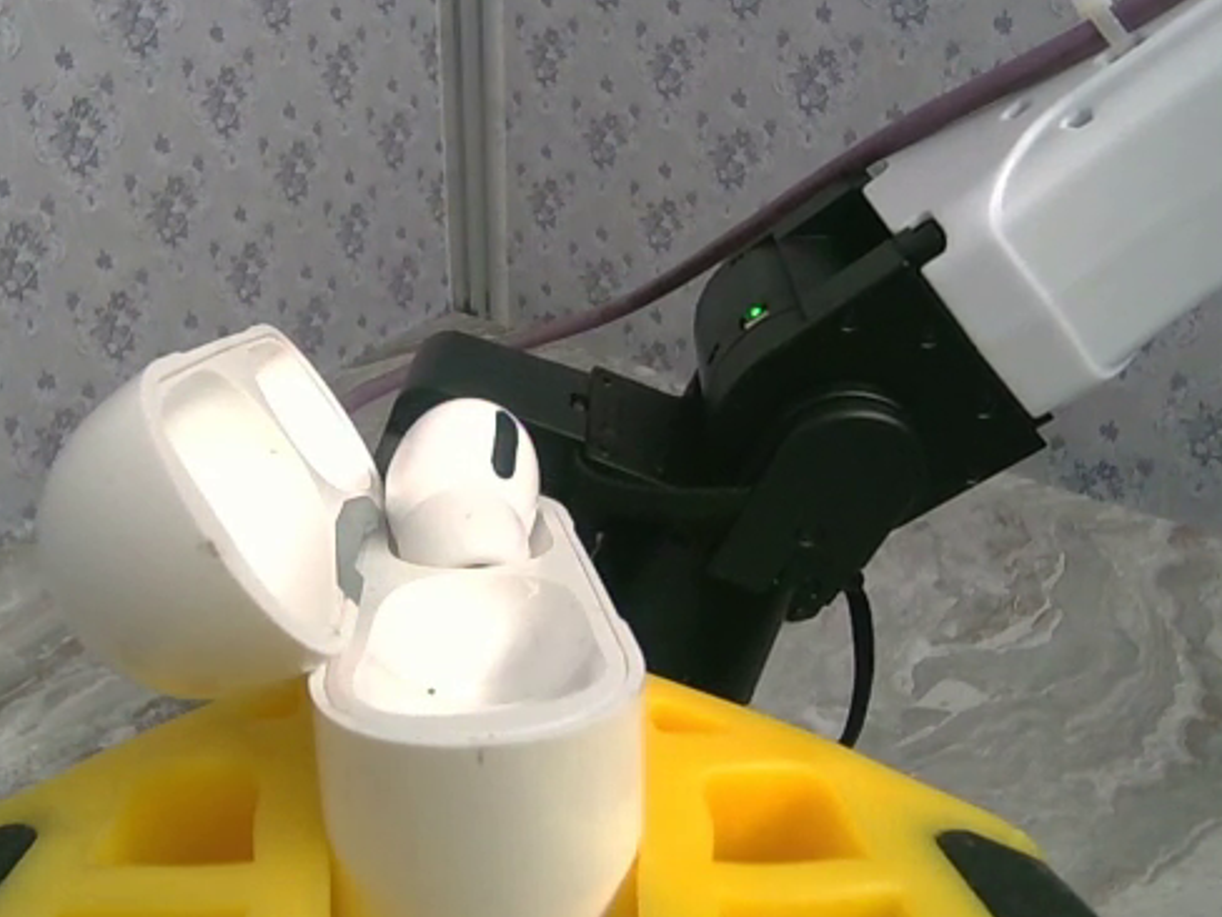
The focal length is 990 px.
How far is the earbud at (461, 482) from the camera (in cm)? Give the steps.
Actual size ≈ 1.4 cm
Endpoints: (386, 482), (537, 482)
Apparent size = 537 - 386 = 151 px
Depth = focal length × actual size / apparent size = 990 × 1.4 / 151 = 9.2 cm
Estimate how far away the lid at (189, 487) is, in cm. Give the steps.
Actual size ≈ 2.0 cm
Endpoints: (125, 387), (306, 669)
Apparent size = √((306 - 125)² + (669 - 387)²) = 335 px
Depth = focal length × actual size / apparent size = 990 × 2.0 / 335 = 5.9 cm
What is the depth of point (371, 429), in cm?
72.8
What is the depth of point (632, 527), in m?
0.260
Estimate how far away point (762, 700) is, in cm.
47.8
